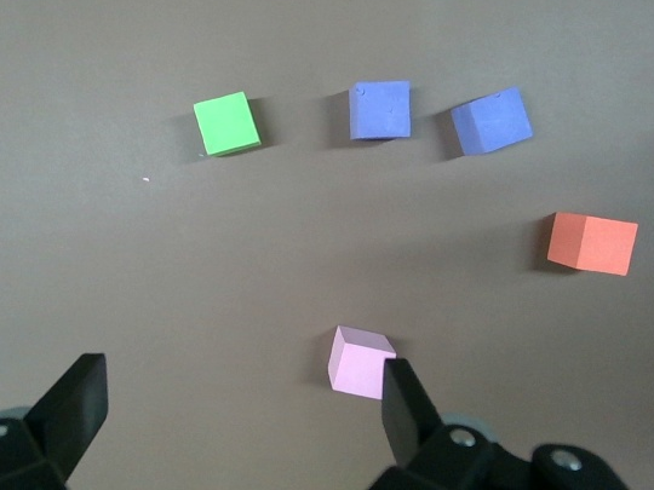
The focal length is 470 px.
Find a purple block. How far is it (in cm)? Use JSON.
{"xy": [380, 105], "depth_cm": 52.4}
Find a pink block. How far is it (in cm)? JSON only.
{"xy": [359, 353], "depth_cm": 54.1}
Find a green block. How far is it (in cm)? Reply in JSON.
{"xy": [224, 117], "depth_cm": 52.3}
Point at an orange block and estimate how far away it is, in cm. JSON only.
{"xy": [587, 242], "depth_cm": 53.0}
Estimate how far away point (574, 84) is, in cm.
57.8
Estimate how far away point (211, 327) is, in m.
0.604
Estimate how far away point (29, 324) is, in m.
0.606
